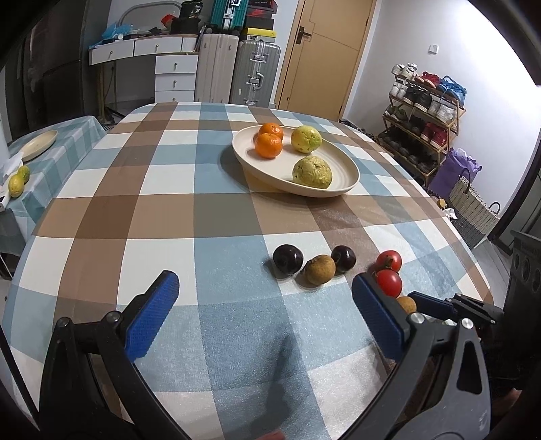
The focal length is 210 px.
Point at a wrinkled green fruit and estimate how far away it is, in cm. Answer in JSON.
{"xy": [312, 171], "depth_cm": 27.4}
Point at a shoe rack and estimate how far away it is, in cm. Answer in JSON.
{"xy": [401, 78], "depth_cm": 145.6}
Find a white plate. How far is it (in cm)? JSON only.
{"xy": [279, 170], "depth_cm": 34.5}
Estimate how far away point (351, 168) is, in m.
0.372
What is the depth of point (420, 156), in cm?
152.3
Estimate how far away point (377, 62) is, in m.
2.017
